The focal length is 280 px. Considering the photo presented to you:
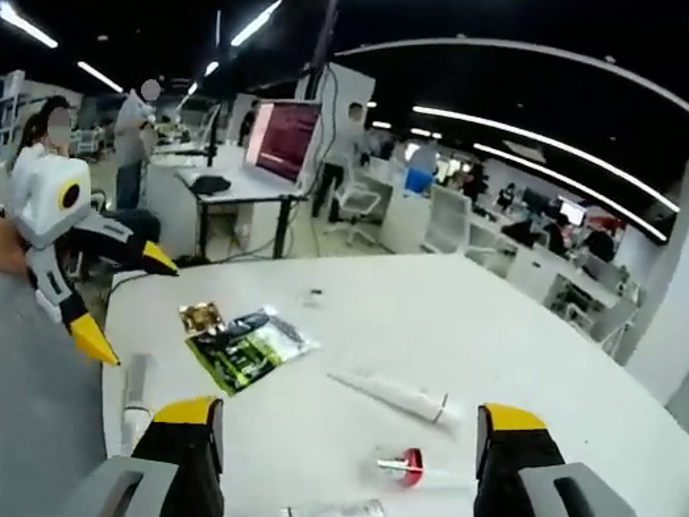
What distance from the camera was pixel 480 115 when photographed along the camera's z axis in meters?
4.01

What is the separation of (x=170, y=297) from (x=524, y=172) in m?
5.44

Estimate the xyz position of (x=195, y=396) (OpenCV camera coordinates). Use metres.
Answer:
(-0.165, 0.150, 0.250)

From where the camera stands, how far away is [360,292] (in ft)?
1.90

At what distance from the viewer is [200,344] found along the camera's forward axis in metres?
0.32

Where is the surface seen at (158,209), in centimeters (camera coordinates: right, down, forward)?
(-113.1, -32.3, 141.8)

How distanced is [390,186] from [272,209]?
1581mm

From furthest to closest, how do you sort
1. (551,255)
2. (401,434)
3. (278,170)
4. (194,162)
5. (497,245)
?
(551,255) > (497,245) > (194,162) > (278,170) > (401,434)

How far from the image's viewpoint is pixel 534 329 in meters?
0.64

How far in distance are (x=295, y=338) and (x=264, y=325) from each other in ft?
0.17

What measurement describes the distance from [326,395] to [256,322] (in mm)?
158

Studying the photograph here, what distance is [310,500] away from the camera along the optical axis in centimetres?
18.0

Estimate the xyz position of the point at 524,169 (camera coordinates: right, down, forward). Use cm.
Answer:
(328.7, -168.5, 415.6)

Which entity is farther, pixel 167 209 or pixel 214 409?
pixel 167 209

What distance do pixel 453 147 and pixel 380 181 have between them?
8.758 feet

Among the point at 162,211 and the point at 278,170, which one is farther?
the point at 162,211

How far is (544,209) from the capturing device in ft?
12.83

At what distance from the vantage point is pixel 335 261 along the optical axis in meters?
0.69

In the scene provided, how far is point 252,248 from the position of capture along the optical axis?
2019 mm

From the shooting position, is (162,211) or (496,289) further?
(162,211)

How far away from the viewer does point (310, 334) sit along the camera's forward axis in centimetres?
40.9

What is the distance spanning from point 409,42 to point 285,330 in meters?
3.75

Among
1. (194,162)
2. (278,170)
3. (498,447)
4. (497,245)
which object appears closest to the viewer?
(498,447)
